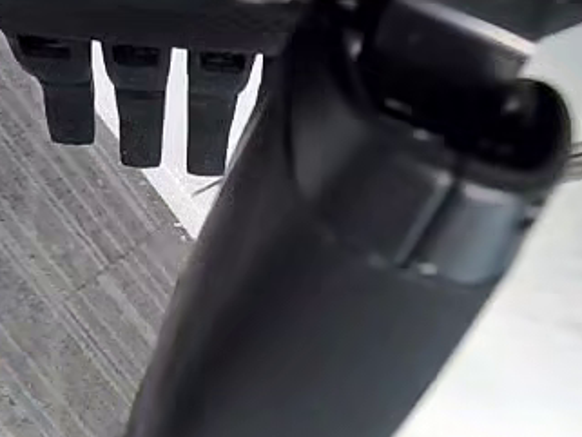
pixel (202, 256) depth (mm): 63
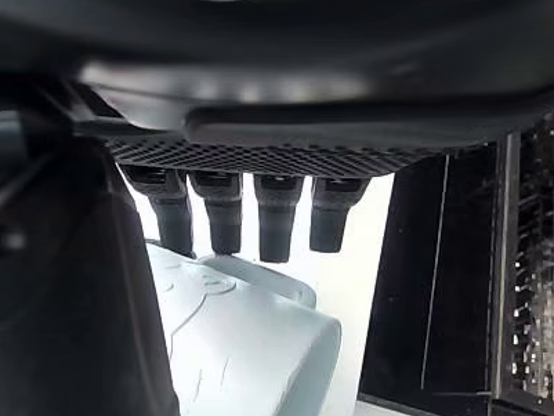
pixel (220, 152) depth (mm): 84
